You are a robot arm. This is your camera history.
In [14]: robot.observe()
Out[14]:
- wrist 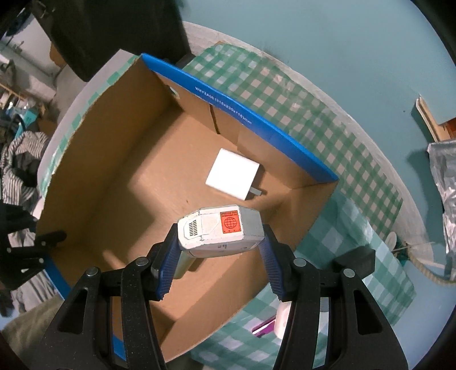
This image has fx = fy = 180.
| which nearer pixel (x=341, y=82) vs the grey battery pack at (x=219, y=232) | grey battery pack at (x=219, y=232) |
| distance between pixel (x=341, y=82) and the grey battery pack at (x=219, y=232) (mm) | 630 |
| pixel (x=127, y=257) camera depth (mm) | 225 |
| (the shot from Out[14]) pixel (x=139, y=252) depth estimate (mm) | 225 |
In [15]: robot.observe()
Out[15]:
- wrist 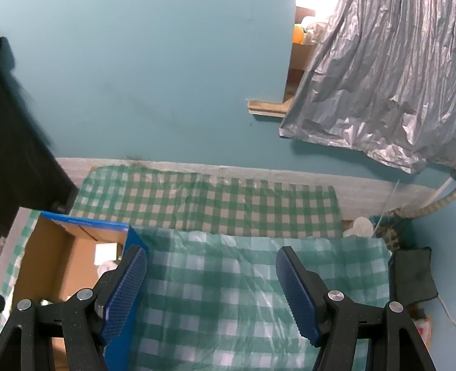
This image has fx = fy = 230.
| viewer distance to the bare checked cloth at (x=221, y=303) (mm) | 367 |
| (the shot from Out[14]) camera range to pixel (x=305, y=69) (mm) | 489 |
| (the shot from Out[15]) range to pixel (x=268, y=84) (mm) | 598 |
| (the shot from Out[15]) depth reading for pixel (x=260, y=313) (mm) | 357 |
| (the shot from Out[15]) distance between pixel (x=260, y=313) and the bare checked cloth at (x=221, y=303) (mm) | 74 |
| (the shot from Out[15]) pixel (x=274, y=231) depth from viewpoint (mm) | 820 |
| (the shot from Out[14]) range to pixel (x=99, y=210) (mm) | 234 |
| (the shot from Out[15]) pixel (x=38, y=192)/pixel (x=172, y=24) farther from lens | pixel (x=38, y=192) |
